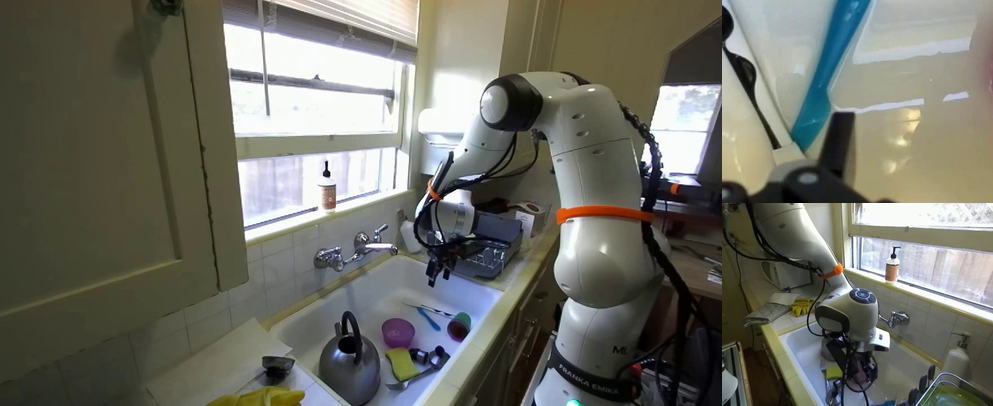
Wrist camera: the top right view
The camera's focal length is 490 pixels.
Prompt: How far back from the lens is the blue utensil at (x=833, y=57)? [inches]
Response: 14.8 in.

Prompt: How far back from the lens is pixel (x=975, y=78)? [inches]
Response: 15.3 in.

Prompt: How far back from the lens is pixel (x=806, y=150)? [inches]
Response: 16.2 in.

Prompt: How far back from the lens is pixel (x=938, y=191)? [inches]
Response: 17.2 in.

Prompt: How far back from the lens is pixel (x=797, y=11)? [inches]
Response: 14.2 in.

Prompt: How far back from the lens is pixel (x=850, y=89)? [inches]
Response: 15.4 in.

